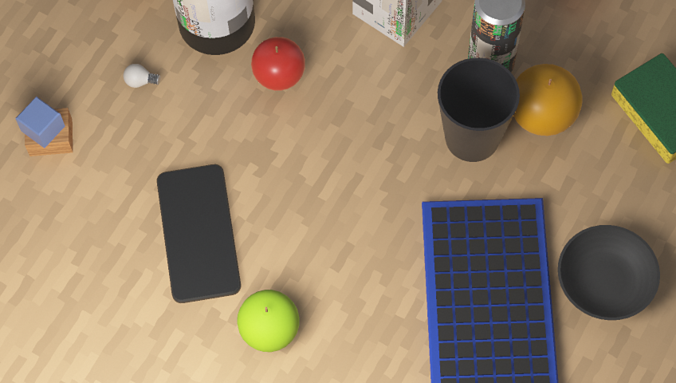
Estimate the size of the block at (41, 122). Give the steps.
Real span ≈ 4.4 cm
Opposite edges: (25, 107), (55, 136)
Apparent span = sqrt((55 - 25)^2 + (136 - 107)^2) = 42 px
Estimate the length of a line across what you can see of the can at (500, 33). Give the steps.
Real span ≈ 5.2 cm
Opposite edges: (471, 30), (519, 36)
Apparent span = sqrt((519 - 471)^2 + (36 - 30)^2) = 48 px
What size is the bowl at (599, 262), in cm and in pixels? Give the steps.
Real span ≈ 10.4 cm
Opposite edges: (573, 236), (644, 308)
Apparent span = sqrt((644 - 573)^2 + (308 - 236)^2) = 101 px
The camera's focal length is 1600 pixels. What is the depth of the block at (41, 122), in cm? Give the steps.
Distance = focal length * real span / apparent span = 1600 * 4.4 / 42 = 167.6 cm
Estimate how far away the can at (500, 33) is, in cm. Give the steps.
Distance = focal length * real span / apparent span = 1600 * 5.2 / 48 = 173.3 cm
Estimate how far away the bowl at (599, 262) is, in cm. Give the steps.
Distance = focal length * real span / apparent span = 1600 * 10.4 / 101 = 164.8 cm
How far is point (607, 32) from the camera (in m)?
1.813
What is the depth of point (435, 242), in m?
1.695
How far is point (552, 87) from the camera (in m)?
1.705
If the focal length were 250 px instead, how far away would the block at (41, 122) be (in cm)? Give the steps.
Distance = focal length * real span / apparent span = 250 * 4.4 / 42 = 26.2 cm
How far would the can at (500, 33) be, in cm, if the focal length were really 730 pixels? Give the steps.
Distance = focal length * real span / apparent span = 730 * 5.2 / 48 = 79.1 cm
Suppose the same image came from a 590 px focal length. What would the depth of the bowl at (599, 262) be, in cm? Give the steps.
Distance = focal length * real span / apparent span = 590 * 10.4 / 101 = 60.8 cm
